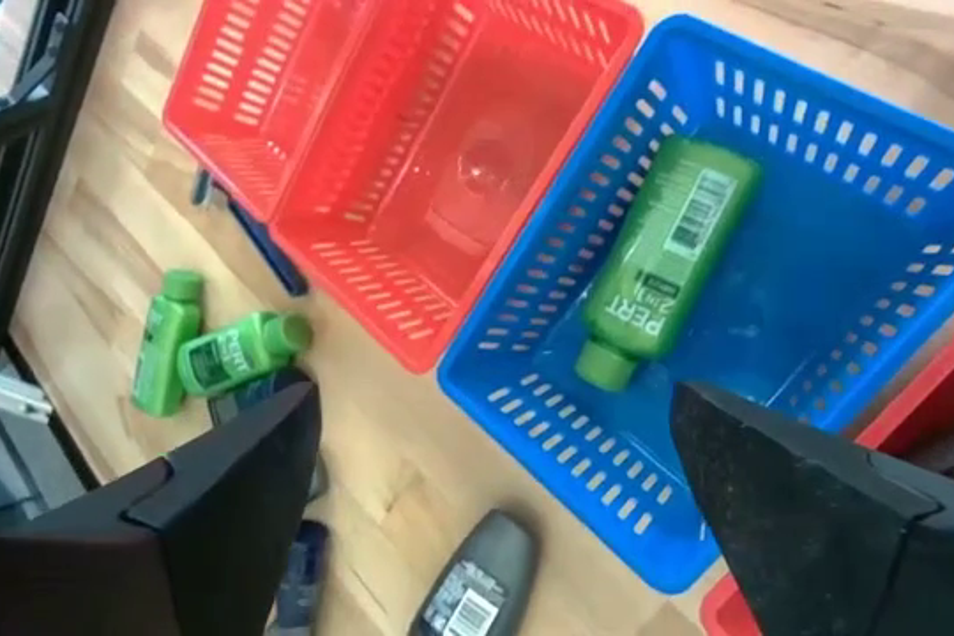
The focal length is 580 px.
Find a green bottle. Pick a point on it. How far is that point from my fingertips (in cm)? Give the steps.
Where the fingertips would meet: pixel (512, 414), depth ≈ 10.9 cm
Green bottle: pixel (654, 265), depth ≈ 21.0 cm
Ahead = object depth - fingertip depth = 21.0 - 10.9 = 10.1 cm
Right of the fingertips ≈ 6.2 cm
Down from the fingertips ≈ -3.7 cm
Straight-line distance = sqrt(ahead^2 + right^2 + down^2) = sqrt(10.1^2 + 6.2^2 + (-3.7)^2) = 12.4 cm
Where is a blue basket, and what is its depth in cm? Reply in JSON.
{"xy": [493, 382], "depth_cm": 23.4}
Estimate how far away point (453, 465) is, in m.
0.29
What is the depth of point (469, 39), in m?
0.28
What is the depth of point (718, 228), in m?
0.20
